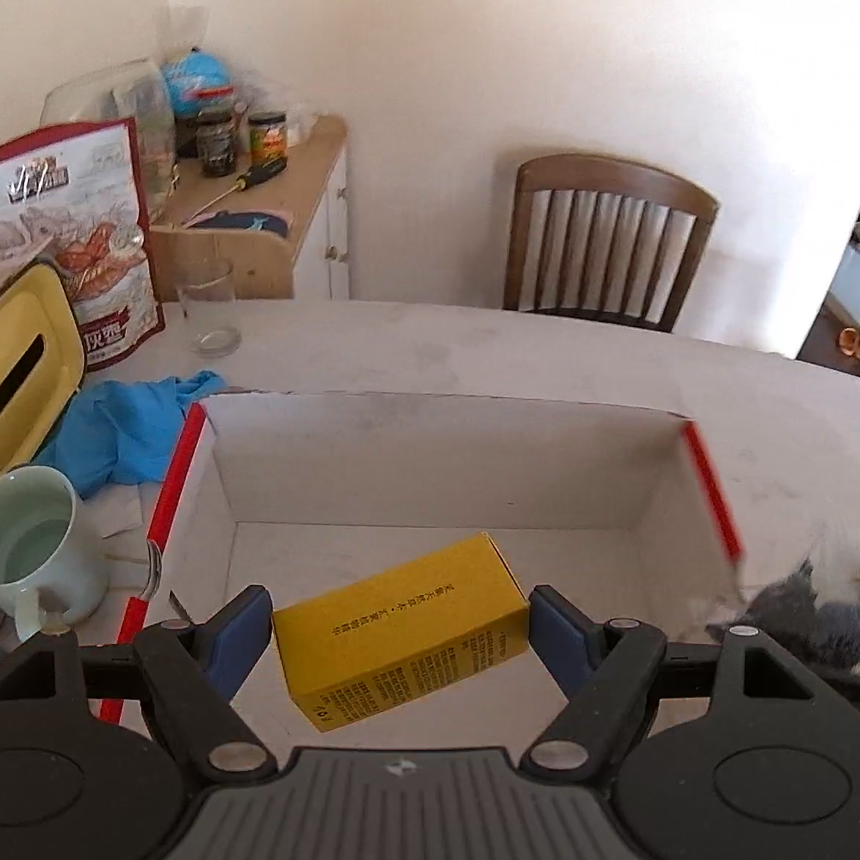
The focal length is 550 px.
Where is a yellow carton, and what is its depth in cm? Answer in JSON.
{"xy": [406, 636], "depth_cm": 12.8}
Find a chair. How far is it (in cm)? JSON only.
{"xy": [607, 240], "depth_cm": 103.8}
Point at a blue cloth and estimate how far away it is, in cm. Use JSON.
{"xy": [127, 431], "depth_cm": 36.0}
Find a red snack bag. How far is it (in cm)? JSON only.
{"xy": [69, 225], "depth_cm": 36.5}
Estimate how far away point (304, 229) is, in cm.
61.7
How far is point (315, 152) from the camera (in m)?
0.832
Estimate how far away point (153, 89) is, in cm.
54.8
